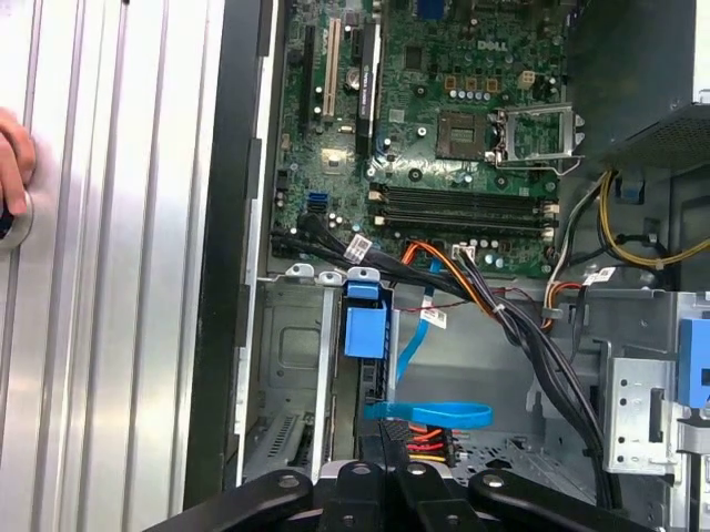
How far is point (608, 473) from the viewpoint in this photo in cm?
24.9

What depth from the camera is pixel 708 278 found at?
344mm

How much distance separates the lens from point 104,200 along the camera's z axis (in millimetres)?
398

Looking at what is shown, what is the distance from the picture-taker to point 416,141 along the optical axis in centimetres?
38.3

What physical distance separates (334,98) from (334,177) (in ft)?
0.219

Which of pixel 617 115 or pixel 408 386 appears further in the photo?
pixel 408 386

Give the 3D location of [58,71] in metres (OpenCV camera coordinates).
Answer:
(-0.274, -0.187, 0.404)

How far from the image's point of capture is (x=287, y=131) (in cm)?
38.1

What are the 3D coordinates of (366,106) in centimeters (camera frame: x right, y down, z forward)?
(0.9, -11.8, 31.3)

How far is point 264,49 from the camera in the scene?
229 millimetres

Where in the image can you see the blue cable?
[427,412]

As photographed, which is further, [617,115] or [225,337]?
[617,115]

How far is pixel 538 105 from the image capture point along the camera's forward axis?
1.210ft

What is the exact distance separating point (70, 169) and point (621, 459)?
0.478 meters

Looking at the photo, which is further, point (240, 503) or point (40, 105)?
point (40, 105)

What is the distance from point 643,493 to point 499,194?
238mm

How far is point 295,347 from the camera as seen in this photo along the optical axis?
389 millimetres

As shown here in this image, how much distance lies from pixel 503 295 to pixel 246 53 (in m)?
0.279
